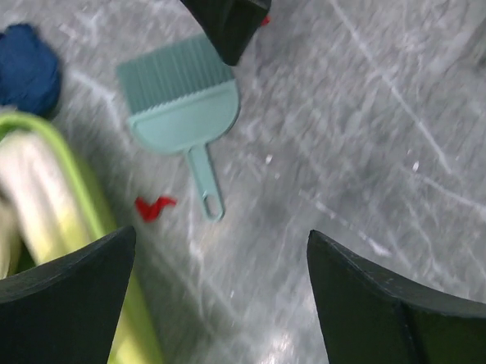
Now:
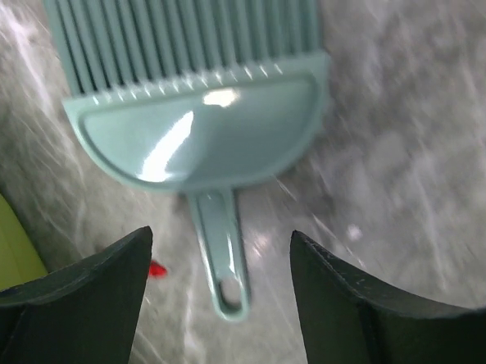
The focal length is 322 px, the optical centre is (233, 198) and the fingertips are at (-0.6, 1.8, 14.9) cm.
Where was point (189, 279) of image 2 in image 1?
[189, 206]
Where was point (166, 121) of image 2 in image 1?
[172, 120]
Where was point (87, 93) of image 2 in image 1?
[137, 113]
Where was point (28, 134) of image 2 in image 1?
[106, 141]
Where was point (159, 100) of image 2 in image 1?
[168, 111]
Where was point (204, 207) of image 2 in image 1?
[193, 157]
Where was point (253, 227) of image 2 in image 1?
[219, 165]
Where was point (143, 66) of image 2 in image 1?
[161, 97]
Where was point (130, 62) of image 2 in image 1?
[155, 98]
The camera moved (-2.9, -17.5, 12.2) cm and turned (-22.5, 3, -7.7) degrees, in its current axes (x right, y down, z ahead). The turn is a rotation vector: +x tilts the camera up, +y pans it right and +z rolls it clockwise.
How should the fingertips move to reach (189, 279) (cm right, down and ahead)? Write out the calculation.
Same point in image 1: (189, 206)
Lens distortion: small
Corrected for the turn = (189, 206) rotated by (22.5, -3, 7.7) degrees = (176, 66)
Shift in y = 66 - 279 = -213 px
Pixels from centre = 66 - 198 = -132 px
Depth = (focal length · move down - pixels from centre · move ahead) / shift = (322 · (-17.5) - (-132) · 12.2) / (-213) = (-5635 - (-1610.4)) / (-213) = -4024.6 / (-213) = 18.9 cm
Right of the camera = (x - centre x) · depth / focal length = (189 - 233) · 18.9 / 322 = -2.6 cm
Down from the camera = (y - centre y) · depth / focal length = (279 - 198) · 18.9 / 322 = 4.8 cm
From the fingertips = (right, down, depth) - fingertips = (-2.6, 4.8, 18.9) - (-0.6, 1.8, 14.9) = (-2.0, 3.0, 4.0) cm
Would the fingertips close on that exact spot? no
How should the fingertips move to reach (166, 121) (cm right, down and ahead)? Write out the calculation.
Same point in image 1: (172, 120)
Lens distortion: small
Corrected for the turn = (172, 120) rotated by (22.5, -3, 7.7) degrees = (163, -50)
Shift in y = -50 - 121 = -171 px
Pixels from centre = -50 - 198 = -248 px
Depth = (focal length · move down - pixels from centre · move ahead) / shift = (322 · (-17.5) - (-248) · 12.2) / (-171) = (-5635 - (-3025.6)) / (-171) = -2609.4 / (-171) = 15.3 cm
Right of the camera = (x - centre x) · depth / focal length = (166 - 233) · 15.3 / 322 = -3.2 cm
Down from the camera = (y - centre y) · depth / focal length = (121 - 198) · 15.3 / 322 = -3.7 cm
From the fingertips = (right, down, depth) - fingertips = (-3.2, -3.7, 15.3) - (-0.6, 1.8, 14.9) = (-2.6, -5.5, 0.4) cm
Would the fingertips close on that exact spot? no
